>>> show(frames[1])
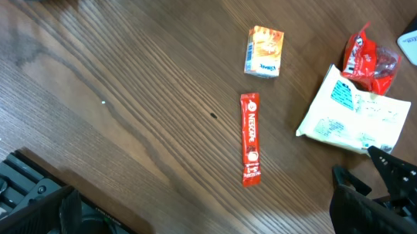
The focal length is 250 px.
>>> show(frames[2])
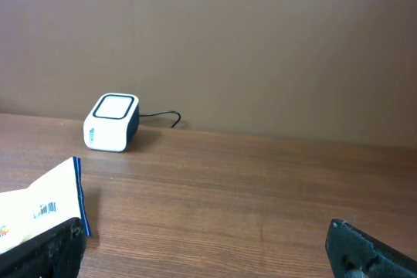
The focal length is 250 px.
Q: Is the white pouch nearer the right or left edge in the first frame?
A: right
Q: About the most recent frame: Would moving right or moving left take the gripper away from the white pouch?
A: right
